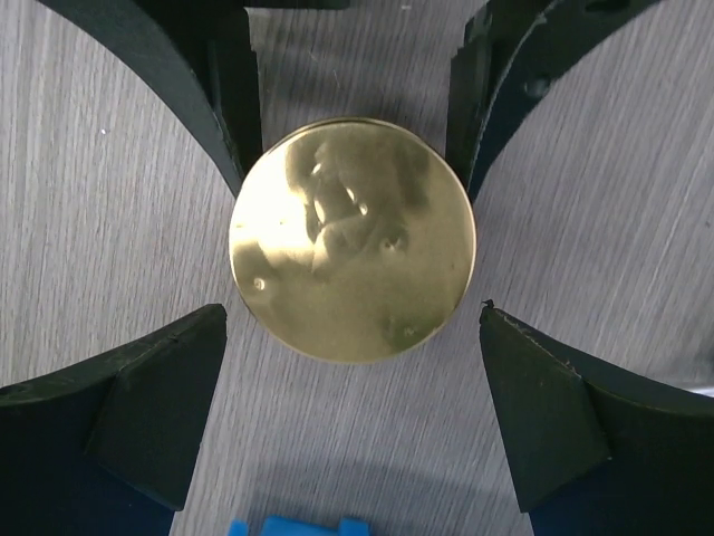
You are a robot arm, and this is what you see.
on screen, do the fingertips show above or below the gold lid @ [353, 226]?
below
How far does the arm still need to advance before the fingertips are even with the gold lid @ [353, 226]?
1.7 centimetres
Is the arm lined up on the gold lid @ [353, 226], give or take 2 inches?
yep
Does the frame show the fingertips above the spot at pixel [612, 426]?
yep
